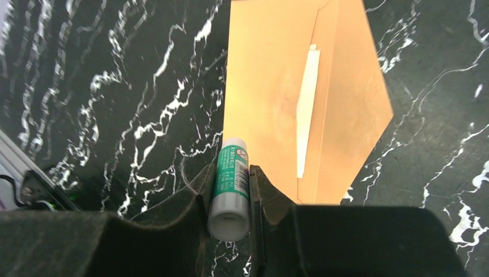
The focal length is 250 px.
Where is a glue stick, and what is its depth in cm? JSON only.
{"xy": [228, 220], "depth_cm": 11.1}
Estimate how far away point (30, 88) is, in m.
0.433
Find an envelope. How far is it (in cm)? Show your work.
Location: (275, 26)
Endpoints: (225, 101), (389, 101)
Span in pixels = 389 - 225 = 164 px
True span ≈ 16.5 cm
Depth = focal length × true span / span in pixels = 250 × 16.5 / 164 = 25.2 cm
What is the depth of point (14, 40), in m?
0.435
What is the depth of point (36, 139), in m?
0.443
